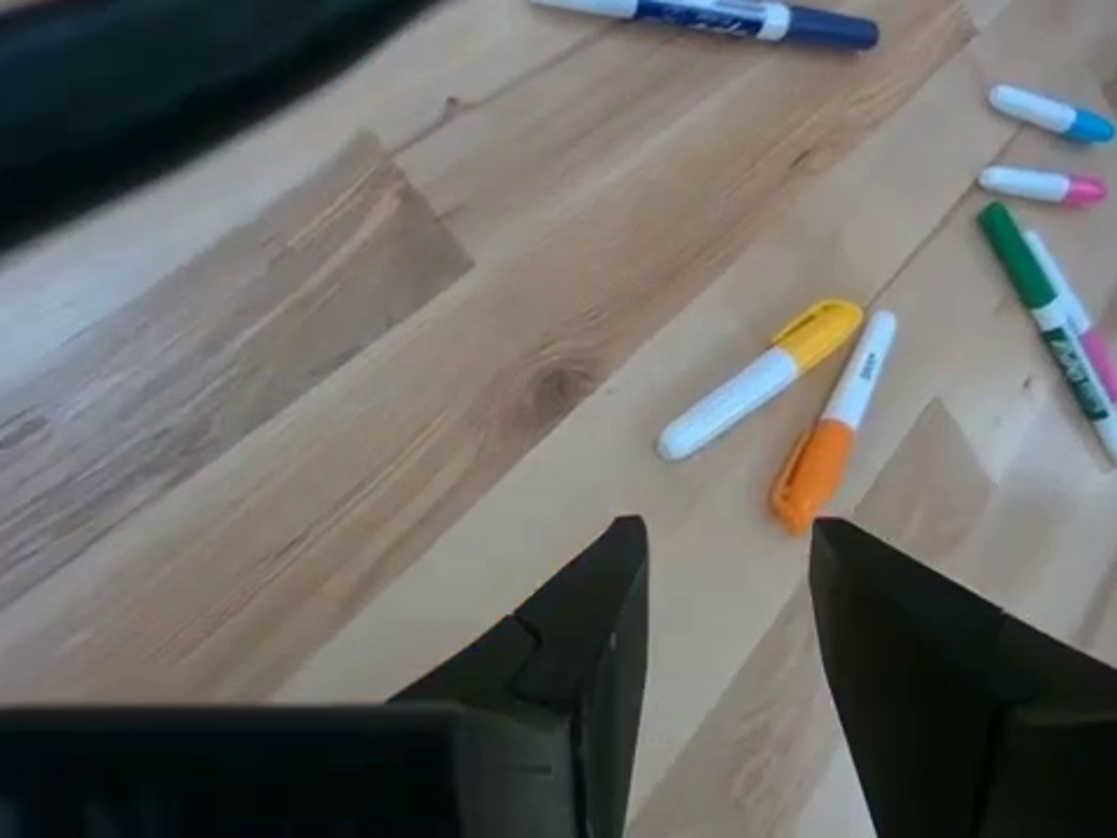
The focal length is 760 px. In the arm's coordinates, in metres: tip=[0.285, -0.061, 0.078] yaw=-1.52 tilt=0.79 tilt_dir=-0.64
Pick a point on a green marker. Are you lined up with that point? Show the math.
Green marker: at (1046, 299)
Spot straight below the gripper: (513, 577)
Offset right in the image ≈ 0.220 m
Offset up in the image ≈ 0.116 m
Image right, in the arm's axes = (cos(yaw), sin(yaw)) = (cos(-1.52), sin(-1.52)) = (0.051, -0.999)
Image up, in the arm's axes = (-sin(yaw), cos(yaw)) = (0.999, 0.051)
Move = offset right × image right + offset up × image up = 0.220 × (0.051, -0.999) + 0.116 × (0.999, 0.051) = (0.127, -0.214) m
Target = tip + move = (0.285, -0.061) + (0.127, -0.214) = (0.412, -0.275) m
Distance to move = √(0.127² + (-0.214)²) = 0.249 m
Lined up (within 0.02 m)? 0.249 ≥ 0.02, so no
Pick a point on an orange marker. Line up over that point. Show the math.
Orange marker: at (834, 420)
Spot straight below the gripper: (513, 577)
Offset right in the image ≈ 0.099 m
Offset up in the image ≈ 0.050 m
Image right, in the arm's axes = (cos(yaw), sin(yaw)) = (cos(-1.52), sin(-1.52)) = (0.051, -0.999)
Image up, in the arm's axes = (-sin(yaw), cos(yaw)) = (0.999, 0.051)
Move = offset right × image right + offset up × image up = 0.099 × (0.051, -0.999) + 0.050 × (0.999, 0.051) = (0.055, -0.096) m
Target = tip + move = (0.285, -0.061) + (0.055, -0.096) = (0.340, -0.157) m
Distance to move = √(0.055² + (-0.096)²) = 0.111 m
Lined up before moving (within 0.02 m)? 0.111 ≥ 0.02, so no
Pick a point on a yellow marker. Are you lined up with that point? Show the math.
Yellow marker: at (762, 375)
Spot straight below the gripper: (513, 577)
Offset right in the image ≈ 0.069 m
Offset up in the image ≈ 0.059 m
Image right, in the arm's axes = (cos(yaw), sin(yaw)) = (cos(-1.52), sin(-1.52)) = (0.051, -0.999)
Image up, in the arm's axes = (-sin(yaw), cos(yaw)) = (0.999, 0.051)
Move = offset right × image right + offset up × image up = 0.069 × (0.051, -0.999) + 0.059 × (0.999, 0.051) = (0.062, -0.066) m
Target = tip + move = (0.285, -0.061) + (0.062, -0.066) = (0.347, -0.127) m
Distance to move = √(0.062² + (-0.066)²) = 0.091 m
Lined up (within 0.02 m)? 0.091 ≥ 0.02, so no
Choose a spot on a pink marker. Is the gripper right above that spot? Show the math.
Pink marker: at (1043, 185)
Spot straight below the gripper: (513, 577)
Offset right in the image ≈ 0.224 m
Offset up in the image ≈ 0.168 m
Image right, in the arm's axes = (cos(yaw), sin(yaw)) = (cos(-1.52), sin(-1.52)) = (0.051, -0.999)
Image up, in the arm's axes = (-sin(yaw), cos(yaw)) = (0.999, 0.051)
Move = offset right × image right + offset up × image up = 0.224 × (0.051, -0.999) + 0.168 × (0.999, 0.051) = (0.179, -0.215) m
Target = tip + move = (0.285, -0.061) + (0.179, -0.215) = (0.464, -0.276) m
Distance to move = √(0.179² + (-0.215)²) = 0.280 m
Lined up (within 0.02 m)? 0.280 ≥ 0.02, so no
